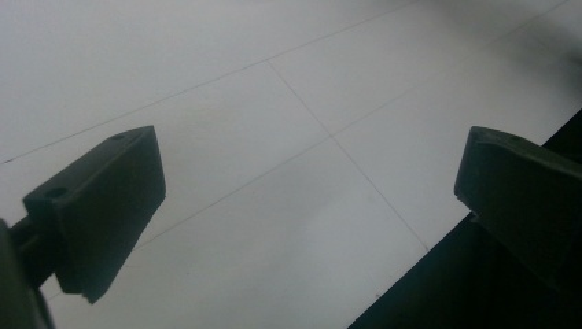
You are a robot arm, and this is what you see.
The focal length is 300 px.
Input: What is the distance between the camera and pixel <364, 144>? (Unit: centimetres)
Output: 23.7 centimetres.
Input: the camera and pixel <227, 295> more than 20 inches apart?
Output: No.
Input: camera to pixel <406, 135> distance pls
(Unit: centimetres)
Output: 24.9 centimetres.
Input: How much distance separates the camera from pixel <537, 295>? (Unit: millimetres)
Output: 199 millimetres.
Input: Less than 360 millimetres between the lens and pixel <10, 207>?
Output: Yes.
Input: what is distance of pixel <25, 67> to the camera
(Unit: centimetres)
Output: 22.0 centimetres.
